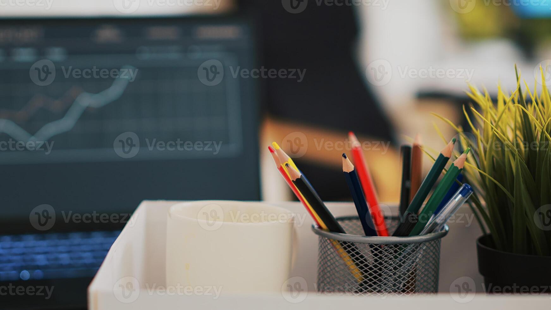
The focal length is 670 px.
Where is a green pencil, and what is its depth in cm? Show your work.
Position in the image: (429, 180)
Edge pixels: (397, 229), (454, 138)
Apparent size = sqrt((454 - 397)**2 + (229 - 138)**2) = 107 px
Actual size ~ 6.9 cm
Depth = focal length * actual size / apparent size = 670 * 6.9 / 107 = 43.2 cm
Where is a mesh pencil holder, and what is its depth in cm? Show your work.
Position in the image: (377, 261)
Edge pixels: (318, 258), (438, 263)
Apparent size = sqrt((438 - 318)**2 + (263 - 258)**2) = 120 px
Actual size ~ 7.9 cm
Depth = focal length * actual size / apparent size = 670 * 7.9 / 120 = 44.1 cm
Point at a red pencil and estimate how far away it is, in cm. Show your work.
Position in the image: (368, 186)
Edge pixels: (350, 131), (383, 236)
Apparent size = sqrt((383 - 350)**2 + (236 - 131)**2) = 110 px
Actual size ~ 7.9 cm
Depth = focal length * actual size / apparent size = 670 * 7.9 / 110 = 48.1 cm
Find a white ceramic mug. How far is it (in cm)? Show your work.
Position in the image: (229, 245)
Edge pixels: (166, 244), (294, 246)
Apparent size = sqrt((294 - 166)**2 + (246 - 244)**2) = 128 px
Actual size ~ 8.1 cm
Depth = focal length * actual size / apparent size = 670 * 8.1 / 128 = 42.4 cm
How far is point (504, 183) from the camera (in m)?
0.450
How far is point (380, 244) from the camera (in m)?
0.428
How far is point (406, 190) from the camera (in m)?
0.478
